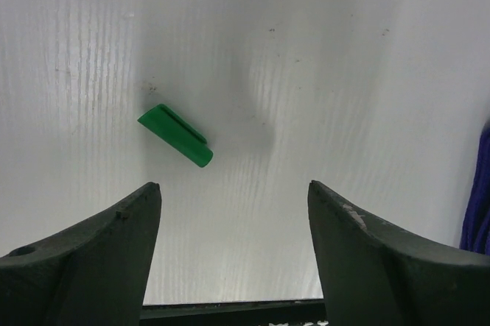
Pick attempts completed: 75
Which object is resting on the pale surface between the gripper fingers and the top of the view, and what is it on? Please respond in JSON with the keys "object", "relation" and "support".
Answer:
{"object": "green marker cap", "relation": "on", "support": "pale surface"}
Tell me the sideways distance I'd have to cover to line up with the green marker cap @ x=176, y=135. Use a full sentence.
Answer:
The side offset from the fingertips to the green marker cap @ x=176, y=135 works out to 2.9 centimeters left.
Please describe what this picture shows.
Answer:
The picture shows a small green cap-like object lying on a pale, lightly marked surface, with two dark gripper fingers at the bottom and part of a dark blue item at the right edge.
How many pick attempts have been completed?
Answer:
A total of 75 pick attempts have been completed.
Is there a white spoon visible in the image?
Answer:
No, there is no white spoon visible in the image.
